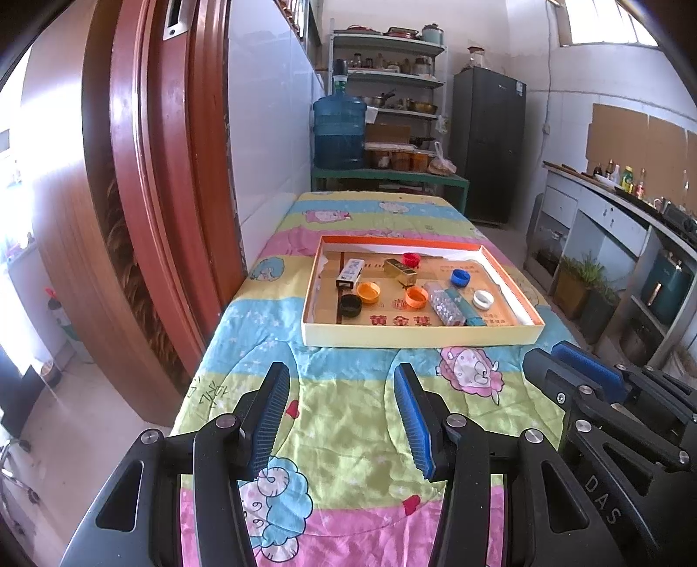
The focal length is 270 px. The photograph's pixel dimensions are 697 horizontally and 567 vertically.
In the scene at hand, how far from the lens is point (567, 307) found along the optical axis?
1111 mm

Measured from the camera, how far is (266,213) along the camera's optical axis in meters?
0.51

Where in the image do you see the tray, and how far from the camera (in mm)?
(418, 336), 276 mm

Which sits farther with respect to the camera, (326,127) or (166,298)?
(326,127)

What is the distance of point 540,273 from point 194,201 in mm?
1824

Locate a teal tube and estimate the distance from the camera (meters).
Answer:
[466,307], 0.327 meters

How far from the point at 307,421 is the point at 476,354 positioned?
196 mm

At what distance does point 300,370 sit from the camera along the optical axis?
26.3 centimetres

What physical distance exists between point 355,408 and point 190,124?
1.129 feet

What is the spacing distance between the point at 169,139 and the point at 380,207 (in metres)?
0.58

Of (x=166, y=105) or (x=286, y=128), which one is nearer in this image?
(x=166, y=105)

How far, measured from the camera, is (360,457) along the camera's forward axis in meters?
0.19

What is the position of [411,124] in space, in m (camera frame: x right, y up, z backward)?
(0.632, 1.627, -2.083)

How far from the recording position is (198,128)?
0.750ft

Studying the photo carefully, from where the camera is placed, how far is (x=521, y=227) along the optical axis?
2.11m

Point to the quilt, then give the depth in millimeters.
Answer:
(357, 415), 224 millimeters

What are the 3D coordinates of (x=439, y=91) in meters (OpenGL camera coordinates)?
(0.872, 1.883, -1.796)

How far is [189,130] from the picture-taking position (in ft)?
0.72

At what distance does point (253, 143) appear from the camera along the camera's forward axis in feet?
1.29

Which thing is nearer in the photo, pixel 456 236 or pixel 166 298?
pixel 166 298
